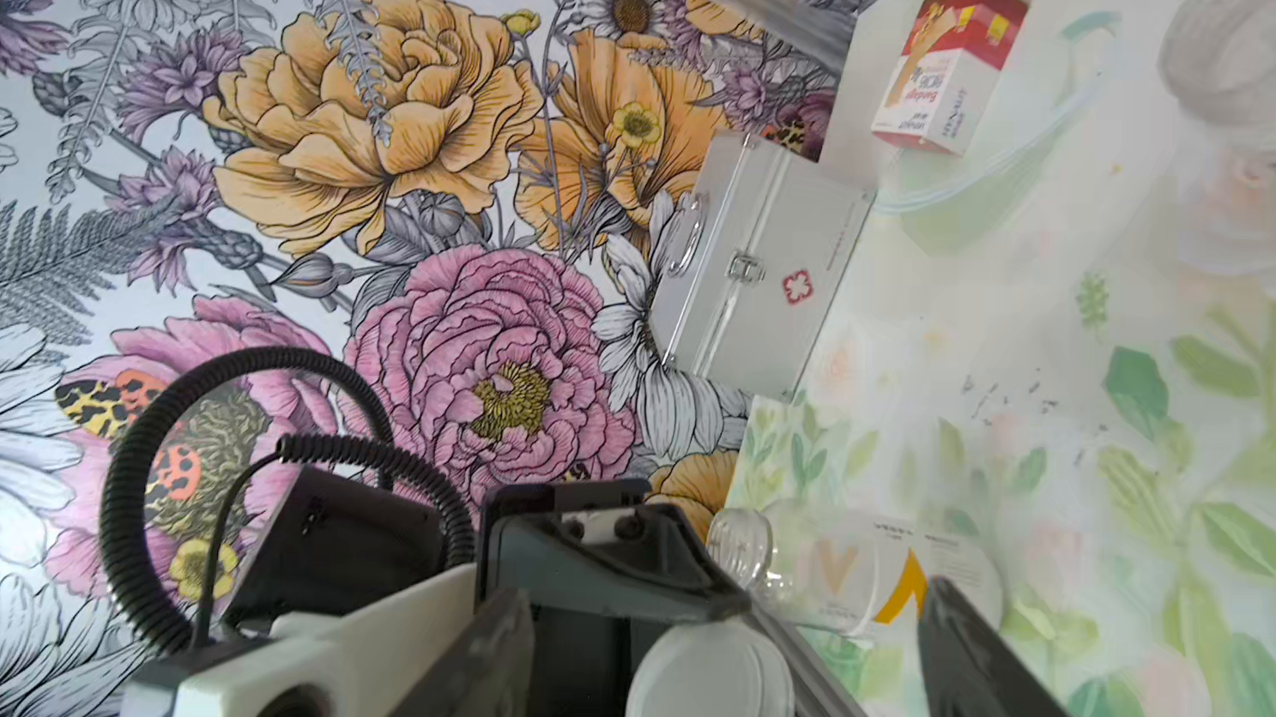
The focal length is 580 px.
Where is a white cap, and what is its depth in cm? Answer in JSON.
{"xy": [712, 692], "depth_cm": 13.8}
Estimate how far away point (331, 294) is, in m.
0.662
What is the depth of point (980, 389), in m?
0.424
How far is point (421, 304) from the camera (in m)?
0.695
